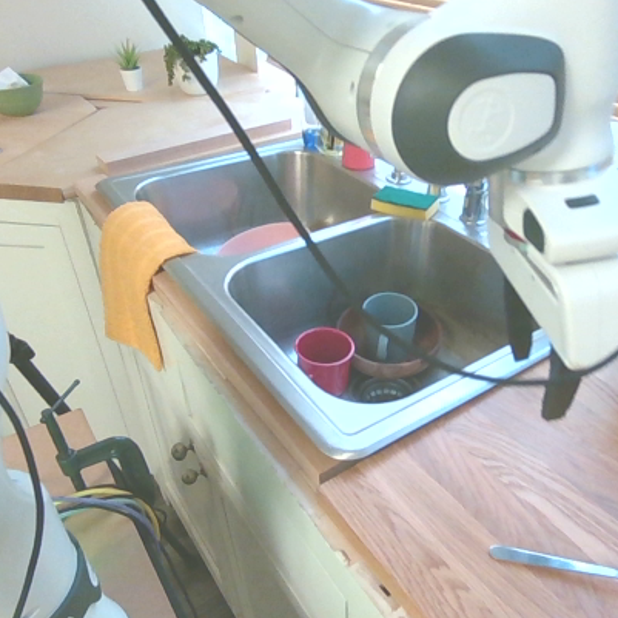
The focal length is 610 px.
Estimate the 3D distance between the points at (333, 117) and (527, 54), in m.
0.137
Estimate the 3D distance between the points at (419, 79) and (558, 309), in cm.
18.1
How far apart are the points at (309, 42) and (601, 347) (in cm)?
27.2
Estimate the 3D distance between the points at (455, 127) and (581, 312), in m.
0.143
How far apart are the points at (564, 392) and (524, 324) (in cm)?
9.4
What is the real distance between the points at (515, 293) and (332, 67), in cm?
25.2
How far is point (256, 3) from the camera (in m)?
0.362
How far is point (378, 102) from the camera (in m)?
0.335
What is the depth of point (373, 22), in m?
0.364
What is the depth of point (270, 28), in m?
0.375
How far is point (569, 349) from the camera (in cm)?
39.3
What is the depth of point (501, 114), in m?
0.326
